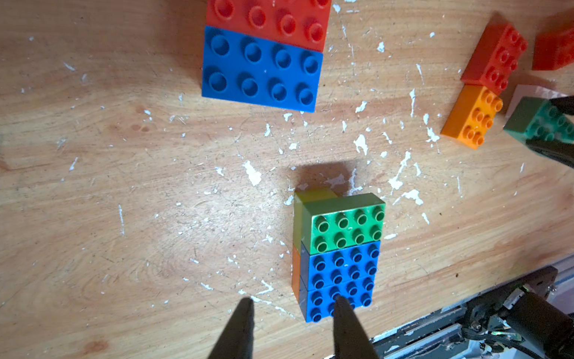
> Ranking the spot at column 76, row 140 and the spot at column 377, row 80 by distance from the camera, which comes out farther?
spot at column 377, row 80
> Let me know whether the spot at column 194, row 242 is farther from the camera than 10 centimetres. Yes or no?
Yes.
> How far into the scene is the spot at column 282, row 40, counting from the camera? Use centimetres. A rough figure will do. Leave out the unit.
13
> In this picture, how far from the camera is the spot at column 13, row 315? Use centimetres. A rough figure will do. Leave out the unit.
18
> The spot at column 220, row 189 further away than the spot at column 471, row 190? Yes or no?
No.
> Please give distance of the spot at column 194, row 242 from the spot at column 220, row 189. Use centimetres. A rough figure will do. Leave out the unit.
5
